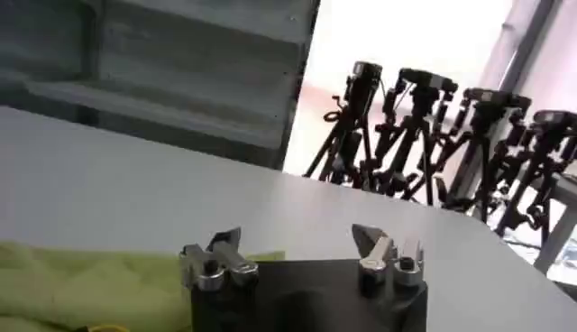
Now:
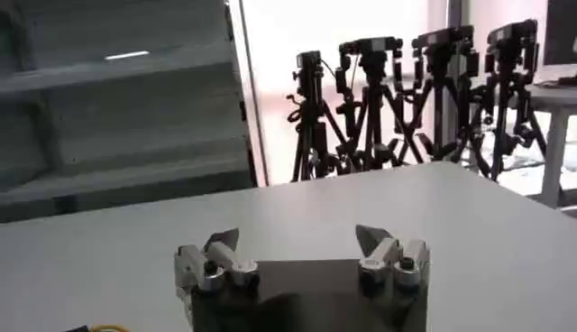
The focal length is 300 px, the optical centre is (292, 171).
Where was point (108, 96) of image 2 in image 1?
[164, 29]
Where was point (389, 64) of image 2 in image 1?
[437, 103]
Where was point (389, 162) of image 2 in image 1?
[401, 193]
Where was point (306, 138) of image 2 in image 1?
[336, 142]
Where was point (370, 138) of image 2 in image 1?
[394, 165]
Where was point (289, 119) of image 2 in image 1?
[325, 118]
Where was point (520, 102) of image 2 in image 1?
[543, 186]
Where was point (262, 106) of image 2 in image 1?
[302, 97]
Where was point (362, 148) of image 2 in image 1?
[382, 171]
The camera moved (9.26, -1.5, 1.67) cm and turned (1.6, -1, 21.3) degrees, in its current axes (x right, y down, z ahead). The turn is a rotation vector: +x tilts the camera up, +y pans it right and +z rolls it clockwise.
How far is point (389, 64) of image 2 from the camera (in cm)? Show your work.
Same point in image 1: (437, 103)
Lens distortion: small
With the camera's turn undone = (437, 103) rotated by (-1.6, 1, -21.3) degrees = (409, 62)
Parallax in x = 409 - 389 = 20 px
Pixels from centre = 409 - 292 = 117 px
Depth = (focal length × move right - pixels from centre × move ahead) / parallax = (300 × 9.26 - 117 × 1.67) / 20 = (2778 - 195.39) / 20 = 2582.61 / 20 = 129.1 cm
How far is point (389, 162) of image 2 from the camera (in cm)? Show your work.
Same point in image 1: (401, 193)
Lens distortion: small
With the camera's turn undone = (401, 193) rotated by (-1.6, 1, -21.3) degrees = (409, 159)
Parallax in x = 409 - 389 = 20 px
Pixels from centre = 409 - 292 = 117 px
Depth = (focal length × move right - pixels from centre × move ahead) / parallax = (300 × 9.26 - 117 × 1.67) / 20 = (2778 - 195.39) / 20 = 2582.61 / 20 = 129.1 cm
